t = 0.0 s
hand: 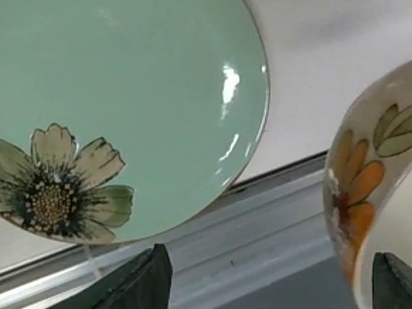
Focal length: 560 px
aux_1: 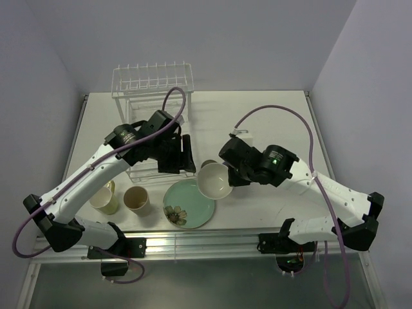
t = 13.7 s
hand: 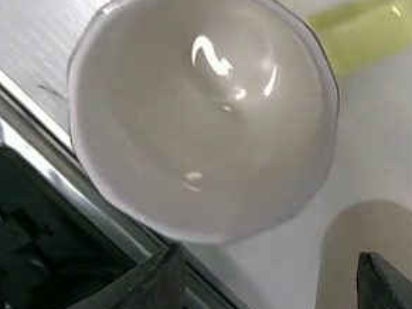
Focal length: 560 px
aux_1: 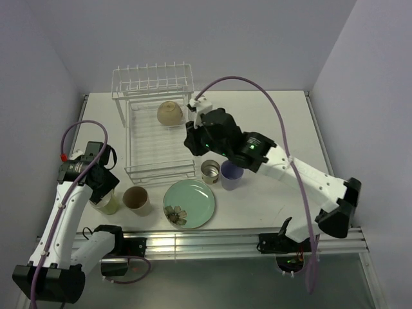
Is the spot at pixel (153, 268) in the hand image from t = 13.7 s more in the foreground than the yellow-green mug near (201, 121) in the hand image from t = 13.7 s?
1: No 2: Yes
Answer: 2: Yes
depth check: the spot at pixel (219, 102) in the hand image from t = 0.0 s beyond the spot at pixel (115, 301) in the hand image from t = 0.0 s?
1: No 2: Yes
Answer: 2: Yes
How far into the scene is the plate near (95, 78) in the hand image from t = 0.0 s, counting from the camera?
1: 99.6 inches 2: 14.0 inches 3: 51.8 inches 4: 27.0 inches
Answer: 2: 14.0 inches
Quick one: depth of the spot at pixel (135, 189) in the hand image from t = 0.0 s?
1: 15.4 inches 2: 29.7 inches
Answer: 1: 15.4 inches
